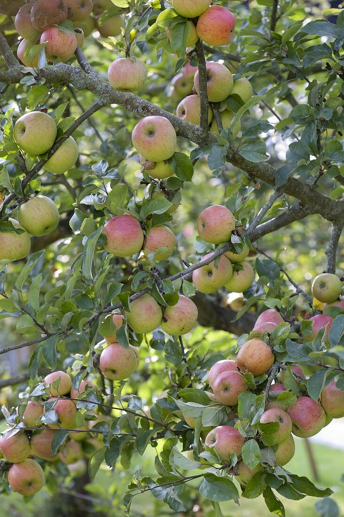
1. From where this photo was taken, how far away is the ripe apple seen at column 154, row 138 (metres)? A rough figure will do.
1.14
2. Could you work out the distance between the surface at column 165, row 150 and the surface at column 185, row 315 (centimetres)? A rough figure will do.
26
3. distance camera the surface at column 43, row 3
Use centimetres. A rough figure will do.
119
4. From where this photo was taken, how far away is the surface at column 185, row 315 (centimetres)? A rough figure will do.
116
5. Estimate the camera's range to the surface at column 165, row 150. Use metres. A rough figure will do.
1.15
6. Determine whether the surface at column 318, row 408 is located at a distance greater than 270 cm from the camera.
No
